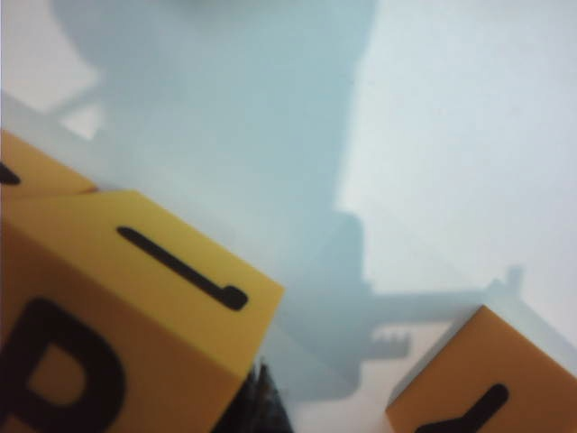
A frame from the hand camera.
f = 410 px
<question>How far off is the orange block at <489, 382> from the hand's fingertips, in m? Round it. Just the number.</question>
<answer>0.07</answer>
